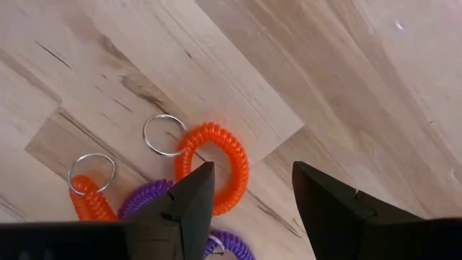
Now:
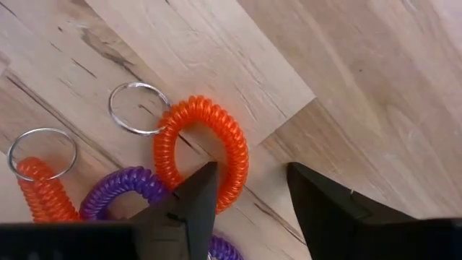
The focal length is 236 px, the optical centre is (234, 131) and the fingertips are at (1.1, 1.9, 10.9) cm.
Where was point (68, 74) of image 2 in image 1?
[109, 109]
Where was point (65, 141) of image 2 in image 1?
[107, 163]
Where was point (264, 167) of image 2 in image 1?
[265, 177]
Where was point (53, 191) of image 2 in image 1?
[99, 202]
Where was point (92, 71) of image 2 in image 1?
[129, 107]
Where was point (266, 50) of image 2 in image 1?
[266, 90]
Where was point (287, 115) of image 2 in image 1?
[283, 139]
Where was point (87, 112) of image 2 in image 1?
[125, 139]
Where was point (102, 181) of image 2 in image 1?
[135, 192]
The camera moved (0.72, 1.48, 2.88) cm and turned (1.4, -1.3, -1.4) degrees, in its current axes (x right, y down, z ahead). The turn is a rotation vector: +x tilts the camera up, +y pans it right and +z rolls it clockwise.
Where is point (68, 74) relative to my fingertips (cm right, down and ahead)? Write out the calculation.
Match in image 1: (109, 109)
Lens distortion: small
With the camera's turn undone = (109, 109) rotated by (-1.4, 1.3, 1.4) degrees = (117, 112)
Disparity in x = 117 − 68 = 49 px
Pixels from centre = 117 − 234 = -117 px
Depth = (focal length × move right − pixels from centre × move ahead) ÷ disparity = (236 × 0.72 − (-117) × 2.88) ÷ 49 = (169.92 − (-336.96)) ÷ 49 = 506.88 ÷ 49 = 10.3 cm
Right of the camera = (x − centre x) × depth ÷ focal length = (68 − 234) × 10.3 ÷ 236 = -7.2 cm
Down from the camera = (y − centre y) × depth ÷ focal length = (74 − 131) × 10.3 ÷ 236 = -2.5 cm
From the fingertips = (right, down, depth) − fingertips = (-7.2, -2.5, 10.3) − (1.1, 1.9, 10.9) = (-8.3, -4.4, -0.6) cm
Is that point where the fingertips would close? no
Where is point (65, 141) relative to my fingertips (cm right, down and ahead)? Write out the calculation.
Match in image 1: (107, 163)
Lens distortion: small
With the camera's turn undone = (107, 163) rotated by (-1.4, 1.3, 1.4) degrees = (113, 165)
Disparity in x = 113 − 65 = 48 px
Pixels from centre = 113 − 234 = -121 px
Depth = (focal length × move right − pixels from centre × move ahead) ÷ disparity = (236 × 0.72 − (-121) × 2.88) ÷ 48 = (169.92 − (-348.48)) ÷ 48 = 518.4 ÷ 48 = 10.8 cm
Right of the camera ≈ -7.9 cm
Down from the camera ≈ 0.5 cm
From the fingertips = (right, down, depth) − fingertips = (-7.9, 0.5, 10.8) − (1.1, 1.9, 10.9) = (-9.0, -1.4, -0.1) cm
Is that point where the fingertips would close? no
